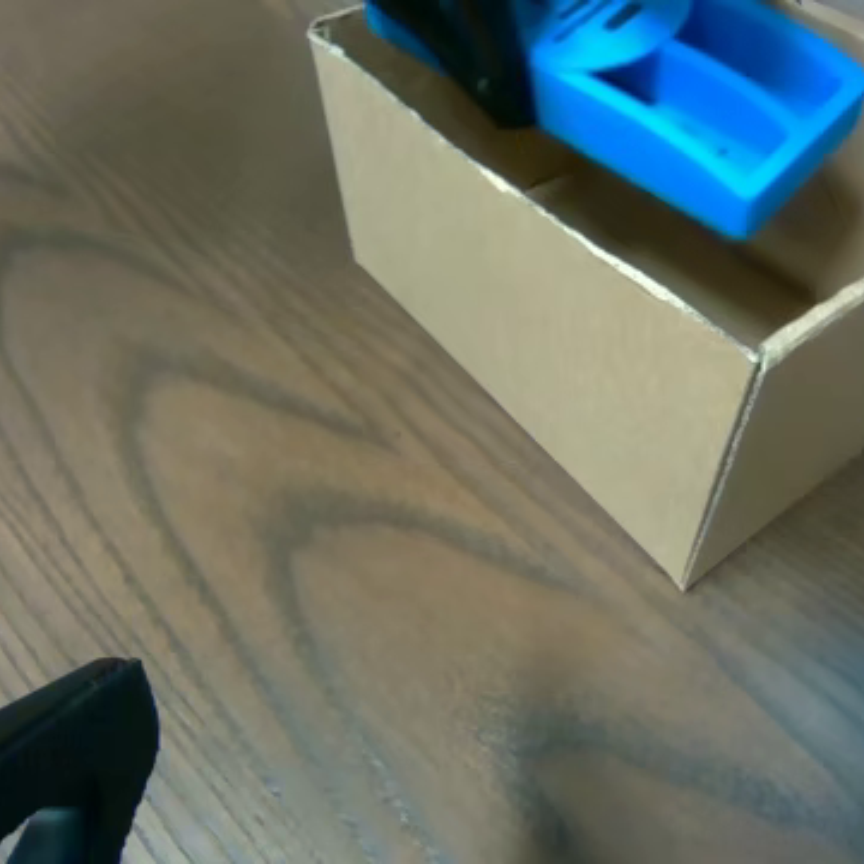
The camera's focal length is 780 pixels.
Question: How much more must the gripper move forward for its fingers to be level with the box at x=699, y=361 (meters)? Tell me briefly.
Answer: 0.090 m along the approach axis.

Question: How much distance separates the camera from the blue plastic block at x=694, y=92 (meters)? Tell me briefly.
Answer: 0.193 m.

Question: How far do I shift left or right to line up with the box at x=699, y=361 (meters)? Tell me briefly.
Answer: That's 0.041 m to the right.

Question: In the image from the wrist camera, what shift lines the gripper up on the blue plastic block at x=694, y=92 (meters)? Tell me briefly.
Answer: The offset is 0.045 m to the right and 0.067 m up.

